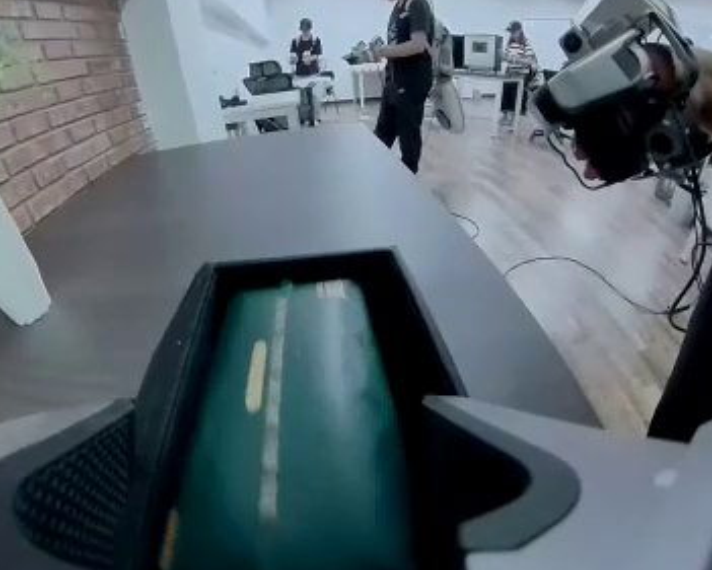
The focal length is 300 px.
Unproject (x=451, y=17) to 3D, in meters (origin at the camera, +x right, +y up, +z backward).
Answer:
(1.748, 4.127, -3.908)

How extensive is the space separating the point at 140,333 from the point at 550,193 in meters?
2.758

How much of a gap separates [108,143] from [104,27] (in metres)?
0.379

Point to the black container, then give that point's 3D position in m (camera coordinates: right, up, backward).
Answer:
(171,398), at (-0.073, -0.049, -0.107)

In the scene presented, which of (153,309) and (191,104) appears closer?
(153,309)

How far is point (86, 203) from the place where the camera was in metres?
0.459

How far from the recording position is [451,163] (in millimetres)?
2649

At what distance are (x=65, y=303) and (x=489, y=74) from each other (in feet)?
13.190

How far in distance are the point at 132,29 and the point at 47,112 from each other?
517 millimetres

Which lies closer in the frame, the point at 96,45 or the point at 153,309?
the point at 153,309

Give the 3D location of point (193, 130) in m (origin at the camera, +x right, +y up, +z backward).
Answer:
(-0.554, 0.552, -0.896)

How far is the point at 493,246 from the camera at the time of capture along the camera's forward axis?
1.652 m

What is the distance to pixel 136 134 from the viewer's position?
29.65 inches

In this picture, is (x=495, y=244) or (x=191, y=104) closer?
(x=191, y=104)

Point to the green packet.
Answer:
[287, 455]

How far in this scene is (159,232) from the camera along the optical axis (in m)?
0.365

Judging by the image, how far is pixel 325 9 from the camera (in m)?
3.552

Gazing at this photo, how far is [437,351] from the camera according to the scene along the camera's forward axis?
0.133 m

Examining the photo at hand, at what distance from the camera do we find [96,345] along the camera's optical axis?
210 mm
